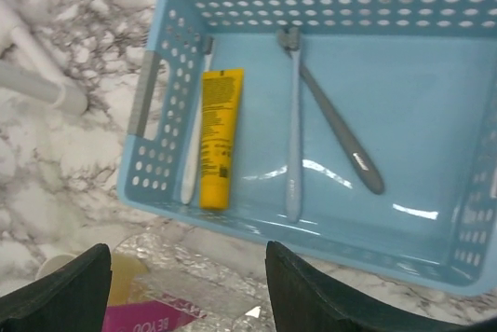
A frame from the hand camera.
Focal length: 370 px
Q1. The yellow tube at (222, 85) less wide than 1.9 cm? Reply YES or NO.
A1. NO.

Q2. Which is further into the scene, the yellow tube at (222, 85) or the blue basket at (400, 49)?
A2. The yellow tube.

